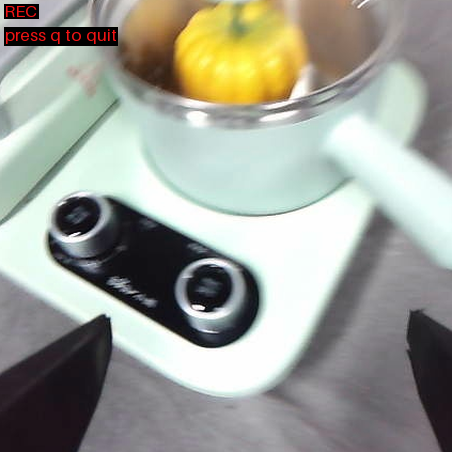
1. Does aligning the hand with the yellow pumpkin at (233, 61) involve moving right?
No.
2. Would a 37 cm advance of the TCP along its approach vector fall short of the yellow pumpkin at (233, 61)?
No.
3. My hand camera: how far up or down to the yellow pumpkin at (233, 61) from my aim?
Looks like 5.3 cm up.
